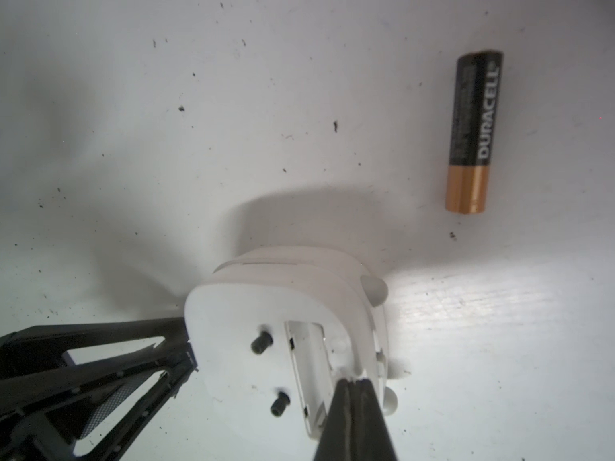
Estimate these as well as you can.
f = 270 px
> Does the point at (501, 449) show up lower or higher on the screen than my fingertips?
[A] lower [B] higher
[A]
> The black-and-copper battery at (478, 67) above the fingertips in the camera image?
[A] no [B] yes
[B]
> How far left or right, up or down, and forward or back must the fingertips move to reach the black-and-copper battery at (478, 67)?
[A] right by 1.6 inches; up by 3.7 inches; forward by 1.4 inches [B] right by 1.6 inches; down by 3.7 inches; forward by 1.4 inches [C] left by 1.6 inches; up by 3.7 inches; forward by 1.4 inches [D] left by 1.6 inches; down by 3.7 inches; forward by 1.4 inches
[A]
